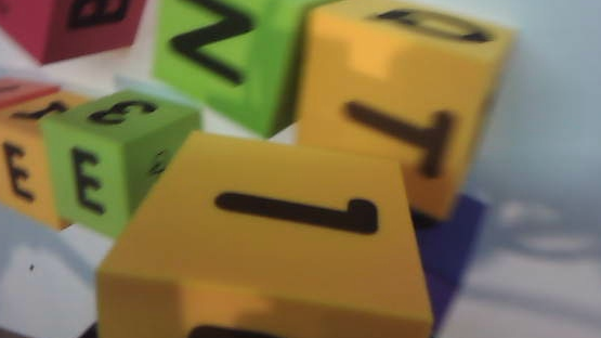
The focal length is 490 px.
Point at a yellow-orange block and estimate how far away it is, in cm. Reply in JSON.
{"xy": [13, 138], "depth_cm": 23.5}
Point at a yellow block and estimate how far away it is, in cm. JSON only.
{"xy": [268, 255], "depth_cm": 7.6}
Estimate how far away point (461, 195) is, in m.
0.184
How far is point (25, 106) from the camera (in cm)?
25.8
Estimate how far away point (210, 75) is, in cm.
16.4
